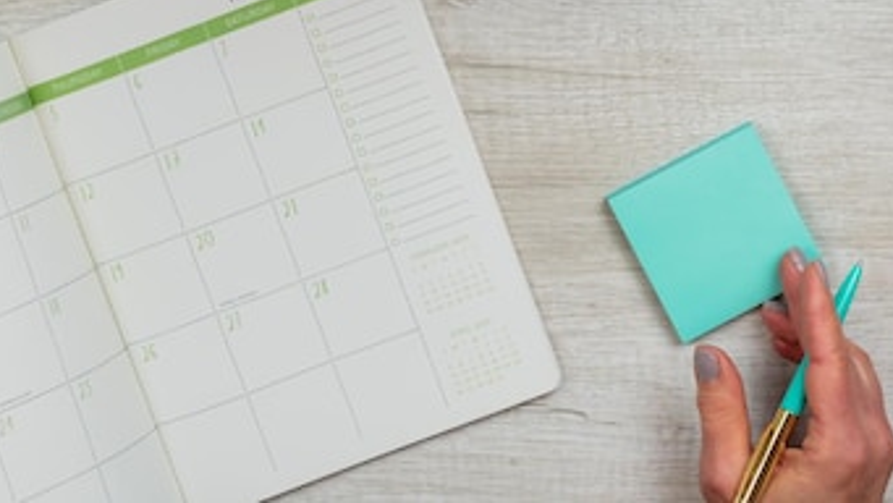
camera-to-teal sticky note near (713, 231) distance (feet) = 3.9
